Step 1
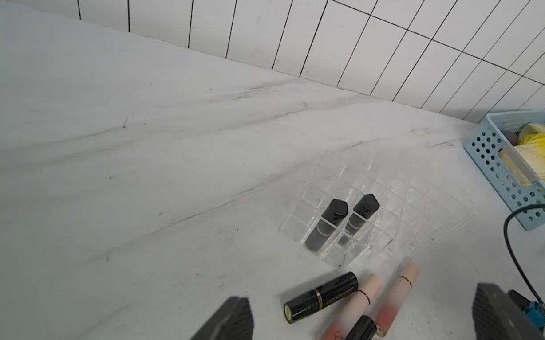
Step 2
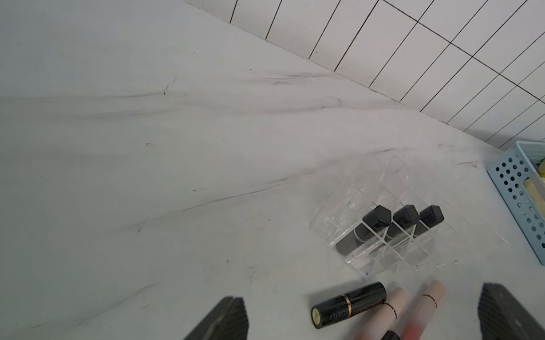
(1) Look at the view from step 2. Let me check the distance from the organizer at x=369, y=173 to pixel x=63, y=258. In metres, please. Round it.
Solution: 0.31
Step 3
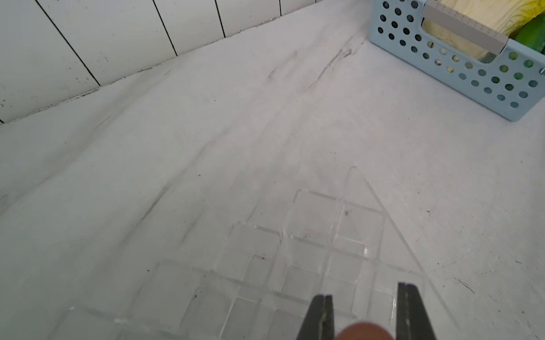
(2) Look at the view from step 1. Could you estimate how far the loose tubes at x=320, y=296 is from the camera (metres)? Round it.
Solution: 0.30
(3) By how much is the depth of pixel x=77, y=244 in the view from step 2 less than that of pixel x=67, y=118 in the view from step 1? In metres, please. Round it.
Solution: 0.11
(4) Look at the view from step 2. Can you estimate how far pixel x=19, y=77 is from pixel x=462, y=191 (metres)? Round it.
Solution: 0.57
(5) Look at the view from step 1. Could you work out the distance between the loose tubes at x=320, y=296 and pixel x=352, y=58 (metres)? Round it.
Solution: 0.38
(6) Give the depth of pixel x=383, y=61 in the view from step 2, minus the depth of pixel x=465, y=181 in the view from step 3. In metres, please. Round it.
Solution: 0.24
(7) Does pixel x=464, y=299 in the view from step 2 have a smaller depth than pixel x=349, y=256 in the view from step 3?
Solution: No
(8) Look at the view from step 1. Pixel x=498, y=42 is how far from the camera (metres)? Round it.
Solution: 0.47
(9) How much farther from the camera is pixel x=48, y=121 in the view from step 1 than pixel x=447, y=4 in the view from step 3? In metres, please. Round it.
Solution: 0.11
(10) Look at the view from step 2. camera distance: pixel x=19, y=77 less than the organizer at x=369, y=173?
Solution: Yes
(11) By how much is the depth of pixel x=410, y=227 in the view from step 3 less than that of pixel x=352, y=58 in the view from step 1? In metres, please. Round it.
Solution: 0.28
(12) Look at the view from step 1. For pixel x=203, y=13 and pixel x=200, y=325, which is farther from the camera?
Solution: pixel x=203, y=13
